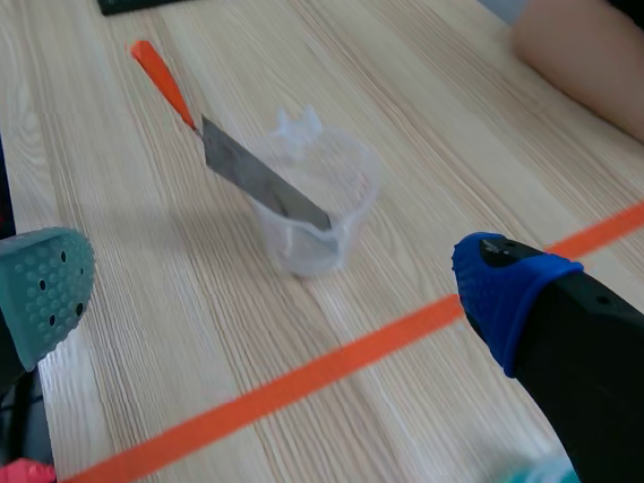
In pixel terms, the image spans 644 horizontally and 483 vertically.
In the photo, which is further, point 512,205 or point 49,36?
point 49,36

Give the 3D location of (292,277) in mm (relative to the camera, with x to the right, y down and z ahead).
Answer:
(-24, 29, 360)

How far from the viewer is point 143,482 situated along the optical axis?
276 millimetres

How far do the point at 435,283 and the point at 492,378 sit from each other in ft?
0.271

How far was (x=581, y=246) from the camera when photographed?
38.3 cm

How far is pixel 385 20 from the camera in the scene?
0.566 metres

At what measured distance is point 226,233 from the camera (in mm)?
380

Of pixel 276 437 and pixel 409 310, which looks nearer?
pixel 276 437

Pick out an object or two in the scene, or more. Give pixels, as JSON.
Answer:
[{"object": "clear beaker", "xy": [316, 198]}]

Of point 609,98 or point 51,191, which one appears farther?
point 609,98

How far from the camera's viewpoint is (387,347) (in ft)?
1.080

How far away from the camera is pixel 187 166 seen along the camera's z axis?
0.420m

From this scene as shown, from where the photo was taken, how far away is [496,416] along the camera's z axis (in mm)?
305

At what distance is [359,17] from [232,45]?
17.1cm

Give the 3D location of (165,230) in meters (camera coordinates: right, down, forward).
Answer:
(-0.135, -0.010, 0.380)

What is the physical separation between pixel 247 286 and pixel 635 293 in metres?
0.315

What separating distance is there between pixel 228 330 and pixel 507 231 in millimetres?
252

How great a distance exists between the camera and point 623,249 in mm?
383
